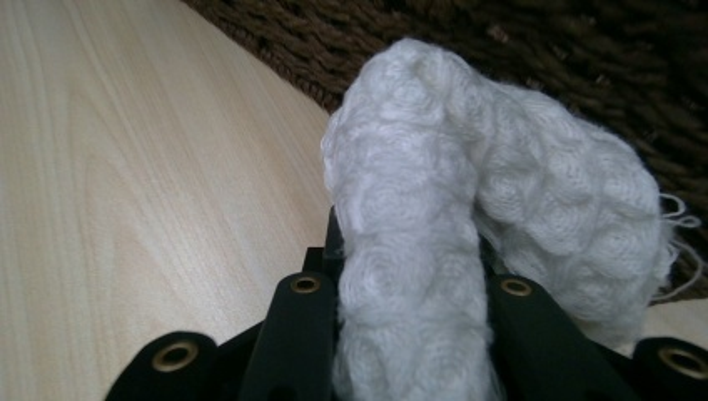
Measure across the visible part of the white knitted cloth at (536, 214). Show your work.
Real size ≈ 6.9 cm
Edge pixels: (341, 225), (658, 208)
Size in the image = √((658 − 341)² + (225 − 208)²) = 317 px
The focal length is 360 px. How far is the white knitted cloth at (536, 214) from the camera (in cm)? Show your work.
Depth = focal length × real size / size in the image = 360 × 6.9 / 317 = 7.8 cm
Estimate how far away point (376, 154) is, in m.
0.075
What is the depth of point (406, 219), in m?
0.068
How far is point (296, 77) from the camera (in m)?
0.159
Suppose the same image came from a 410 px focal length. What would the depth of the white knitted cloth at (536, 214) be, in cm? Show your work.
Depth = focal length × real size / size in the image = 410 × 6.9 / 317 = 8.9 cm
